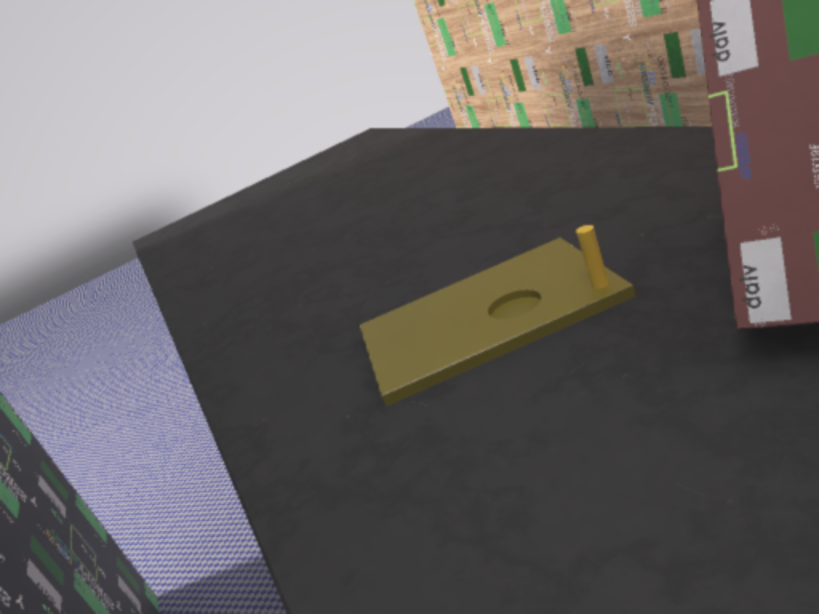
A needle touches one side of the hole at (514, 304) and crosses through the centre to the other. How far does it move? About 4 centimetres
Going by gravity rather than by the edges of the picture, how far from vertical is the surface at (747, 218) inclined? About 34 degrees
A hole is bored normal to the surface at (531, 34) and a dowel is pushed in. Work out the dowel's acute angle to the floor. About 0 degrees
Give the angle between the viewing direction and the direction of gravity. About 66 degrees
